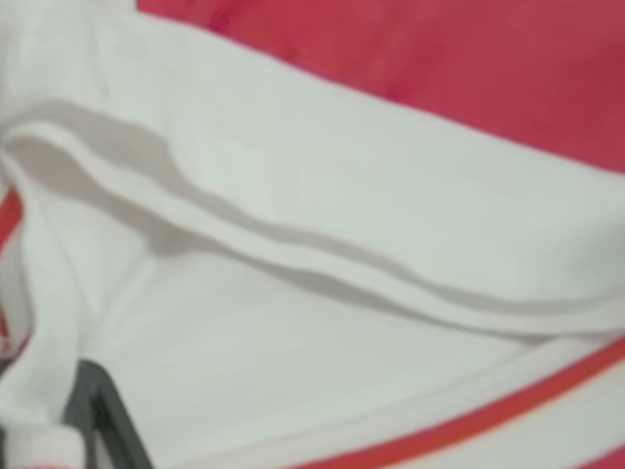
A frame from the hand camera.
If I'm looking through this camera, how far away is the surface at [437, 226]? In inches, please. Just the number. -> 5.6
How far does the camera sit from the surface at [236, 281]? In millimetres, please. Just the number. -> 122
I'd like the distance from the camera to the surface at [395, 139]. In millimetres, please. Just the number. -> 148
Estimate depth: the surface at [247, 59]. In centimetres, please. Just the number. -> 13.9
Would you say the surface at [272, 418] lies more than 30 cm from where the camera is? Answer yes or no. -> No.
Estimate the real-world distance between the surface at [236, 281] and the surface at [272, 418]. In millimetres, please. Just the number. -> 23
